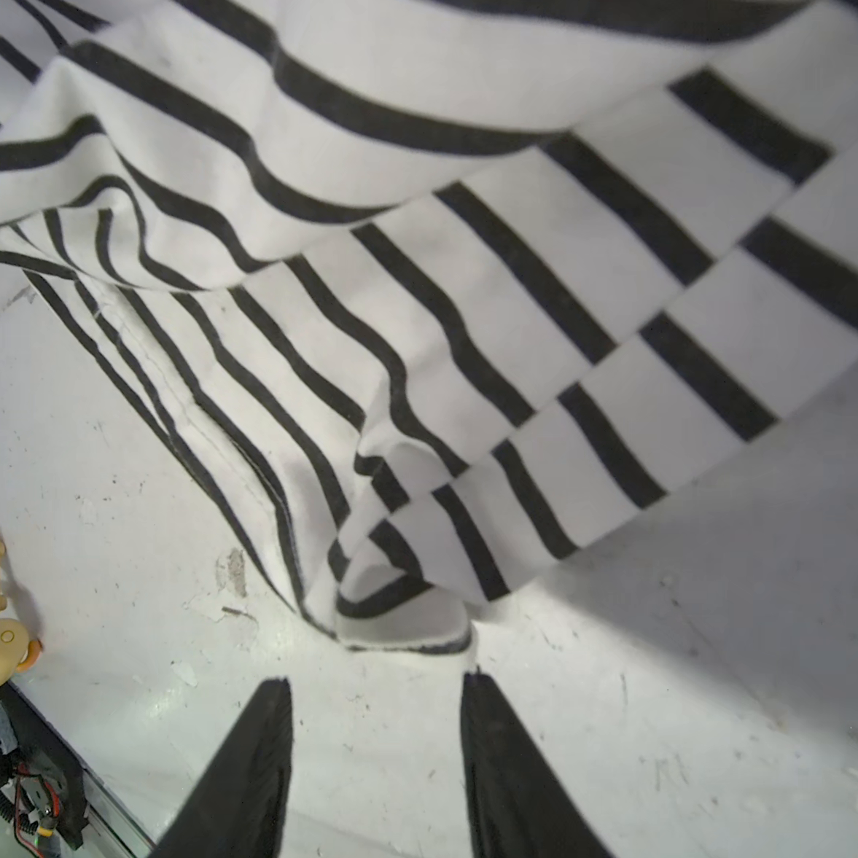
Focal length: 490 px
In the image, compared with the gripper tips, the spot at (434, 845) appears lower.
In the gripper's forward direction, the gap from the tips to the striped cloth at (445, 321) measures 4.9 cm.
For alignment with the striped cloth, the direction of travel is right.
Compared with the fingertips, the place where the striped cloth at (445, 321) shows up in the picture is higher.
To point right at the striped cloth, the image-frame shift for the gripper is up.
